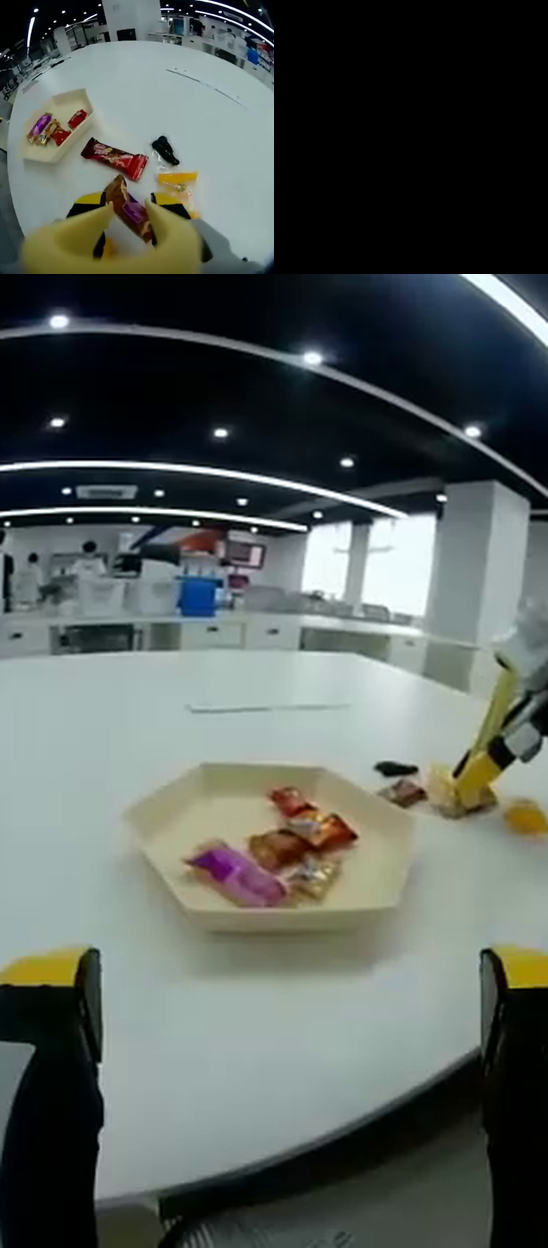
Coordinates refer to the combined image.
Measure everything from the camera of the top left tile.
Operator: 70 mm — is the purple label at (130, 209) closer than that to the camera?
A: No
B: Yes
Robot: A
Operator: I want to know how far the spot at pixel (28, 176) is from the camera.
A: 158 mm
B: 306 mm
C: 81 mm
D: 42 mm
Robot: A
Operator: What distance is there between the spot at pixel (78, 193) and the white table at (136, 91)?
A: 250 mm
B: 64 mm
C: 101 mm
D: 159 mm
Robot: A
